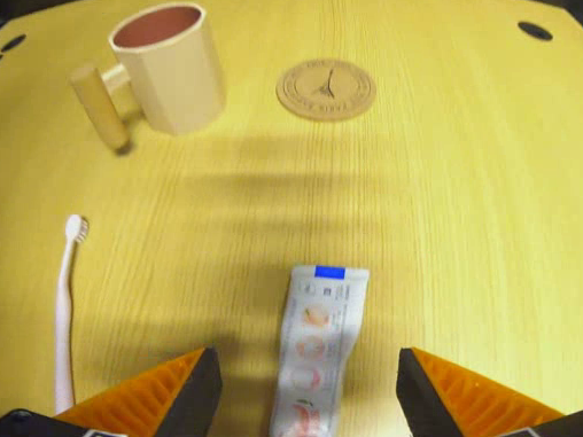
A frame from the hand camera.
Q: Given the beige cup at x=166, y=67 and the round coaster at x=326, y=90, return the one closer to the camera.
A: the beige cup
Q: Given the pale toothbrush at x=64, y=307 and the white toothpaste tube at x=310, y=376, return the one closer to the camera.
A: the white toothpaste tube
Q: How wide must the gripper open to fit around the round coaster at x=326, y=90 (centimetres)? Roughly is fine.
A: roughly 10 centimetres
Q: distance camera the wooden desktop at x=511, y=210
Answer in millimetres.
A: roughly 266 millimetres
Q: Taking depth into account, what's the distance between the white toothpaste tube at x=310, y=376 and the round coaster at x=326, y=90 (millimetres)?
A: roughly 280 millimetres
